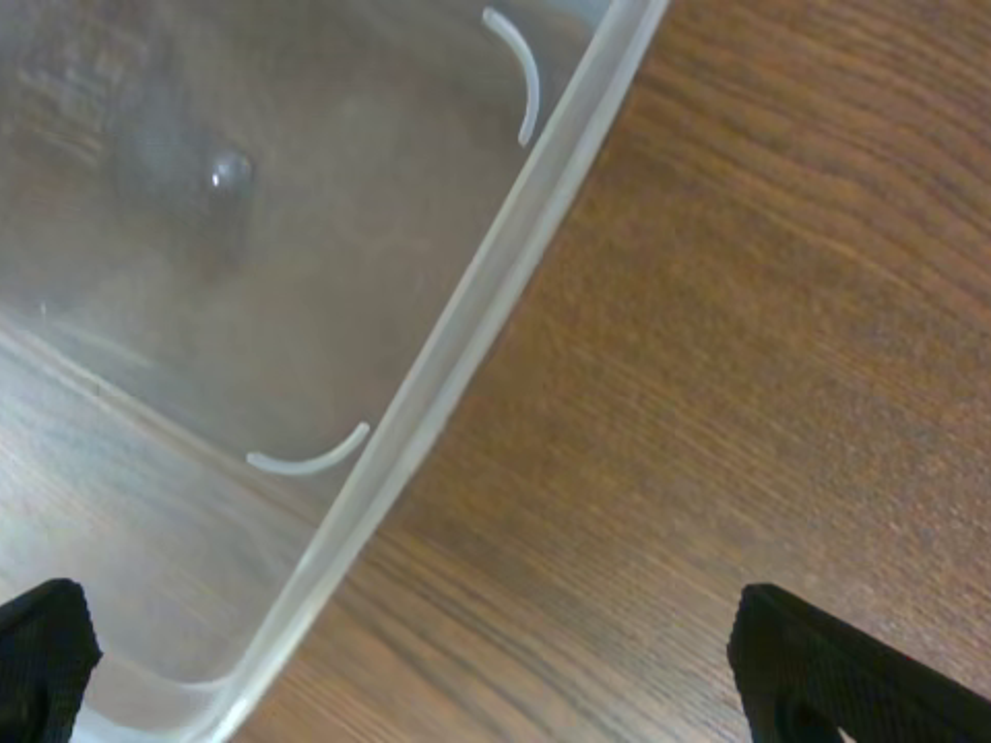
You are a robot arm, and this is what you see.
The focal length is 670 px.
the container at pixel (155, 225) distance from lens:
21 cm
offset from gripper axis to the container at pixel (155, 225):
Left: 8 cm and up: 3 cm
